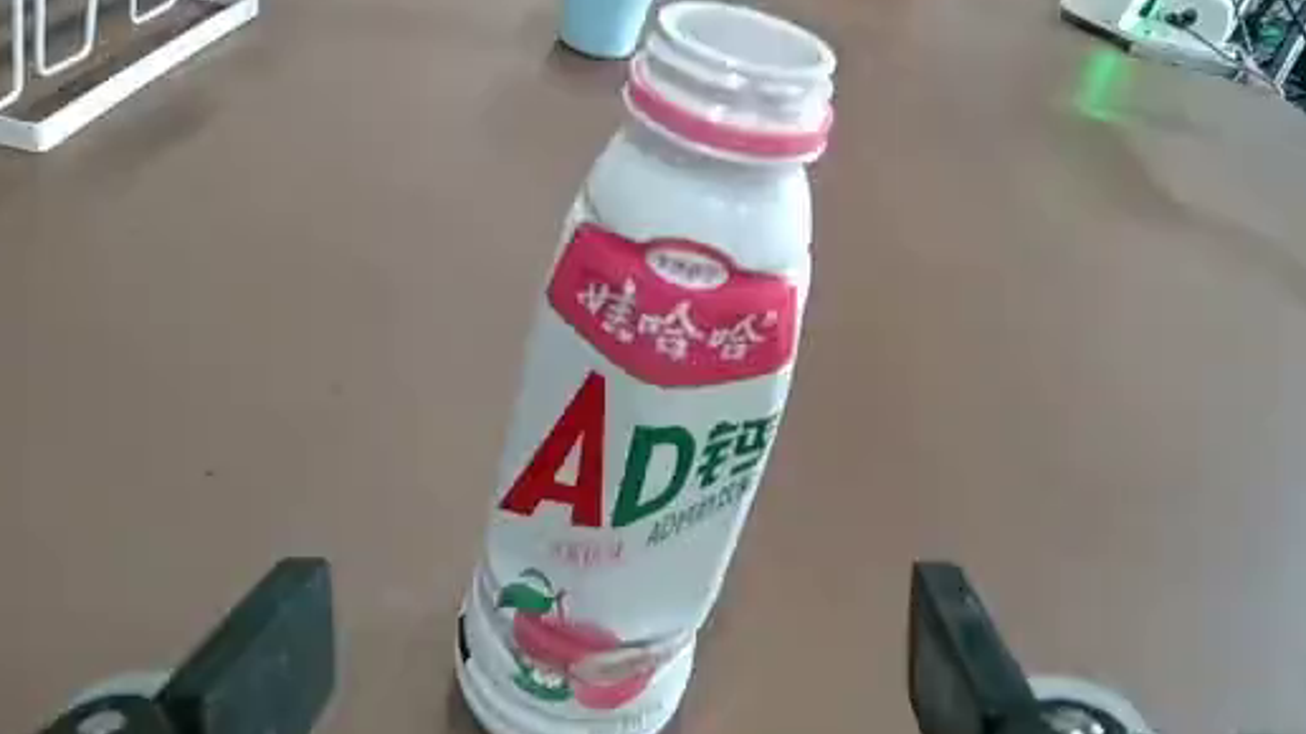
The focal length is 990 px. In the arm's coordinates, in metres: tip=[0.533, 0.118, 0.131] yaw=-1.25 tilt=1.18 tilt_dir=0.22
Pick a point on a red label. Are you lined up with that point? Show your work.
Red label: at (666, 307)
Going straight down, the gripper lands: below the picture
Gap right in the picture: about 0.002 m
Gap up in the picture: about 0.050 m
Picture right, in the arm's axes = (cos(yaw), sin(yaw)) = (cos(-1.25), sin(-1.25)) = (0.315, -0.949)
Picture up, in the arm's axes = (-sin(yaw), cos(yaw)) = (0.949, 0.315)
Move = gap right * picture right + gap up * picture up = 0.002 * (0.315, -0.949) + 0.050 * (0.949, 0.315) = (0.048, 0.014) m
Target = tip + move = (0.533, 0.118) + (0.048, 0.014) = (0.581, 0.132) m
Length of the move = sqrt(0.048^2 + 0.014^2) = 0.050 m
Lined up (within 0.02 m)? 0.050 >= 0.02, so no
